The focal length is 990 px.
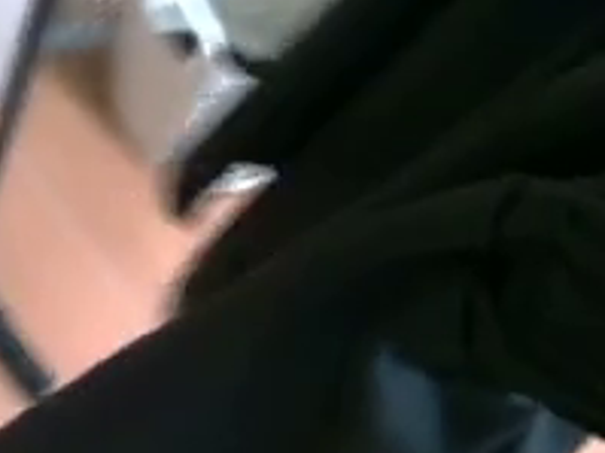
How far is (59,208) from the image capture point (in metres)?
1.396

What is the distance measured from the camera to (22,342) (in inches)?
49.67

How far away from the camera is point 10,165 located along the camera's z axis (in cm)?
139.2

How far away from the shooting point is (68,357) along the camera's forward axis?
1298 mm

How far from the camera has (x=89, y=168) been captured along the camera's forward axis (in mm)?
1443

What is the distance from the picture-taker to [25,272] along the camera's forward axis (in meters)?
1.331
